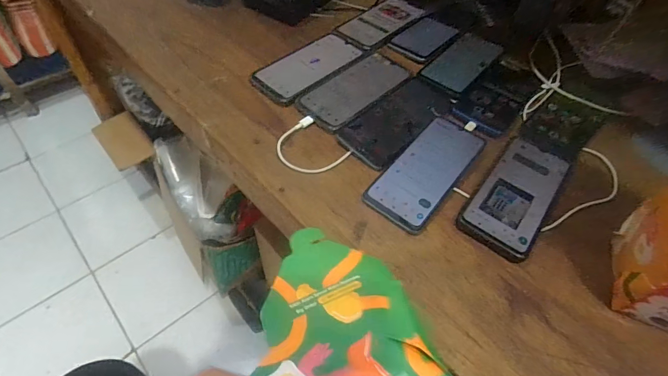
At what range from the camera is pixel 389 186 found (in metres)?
0.432

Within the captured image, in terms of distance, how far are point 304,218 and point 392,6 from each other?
0.481 meters

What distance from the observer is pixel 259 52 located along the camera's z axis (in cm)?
58.6

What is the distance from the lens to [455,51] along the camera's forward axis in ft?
1.982

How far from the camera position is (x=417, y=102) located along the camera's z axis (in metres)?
0.516

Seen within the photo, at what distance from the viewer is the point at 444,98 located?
52.9 cm

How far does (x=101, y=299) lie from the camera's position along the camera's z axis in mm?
1118

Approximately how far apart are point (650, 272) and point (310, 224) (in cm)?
30.5

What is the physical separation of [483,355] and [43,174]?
158.4cm

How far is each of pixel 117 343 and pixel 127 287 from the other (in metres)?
0.160

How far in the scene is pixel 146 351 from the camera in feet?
3.417

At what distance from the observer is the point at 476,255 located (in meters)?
0.389

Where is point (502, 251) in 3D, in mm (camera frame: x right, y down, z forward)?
(177, 66, 396)

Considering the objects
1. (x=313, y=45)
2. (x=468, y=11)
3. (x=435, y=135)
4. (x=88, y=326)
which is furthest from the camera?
(x=88, y=326)

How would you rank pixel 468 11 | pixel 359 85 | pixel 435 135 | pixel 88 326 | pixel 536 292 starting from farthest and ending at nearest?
pixel 88 326, pixel 468 11, pixel 359 85, pixel 435 135, pixel 536 292

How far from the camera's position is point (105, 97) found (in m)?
1.220

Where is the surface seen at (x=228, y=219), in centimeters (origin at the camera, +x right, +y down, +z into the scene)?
(-25.1, 7.4, 89.5)

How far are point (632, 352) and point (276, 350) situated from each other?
329mm

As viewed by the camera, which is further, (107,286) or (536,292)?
(107,286)

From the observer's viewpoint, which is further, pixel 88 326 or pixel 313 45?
pixel 88 326

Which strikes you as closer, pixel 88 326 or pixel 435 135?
pixel 435 135

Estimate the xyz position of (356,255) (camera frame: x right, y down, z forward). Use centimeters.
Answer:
(1.7, 4.9, 27.3)

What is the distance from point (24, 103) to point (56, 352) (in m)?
1.045
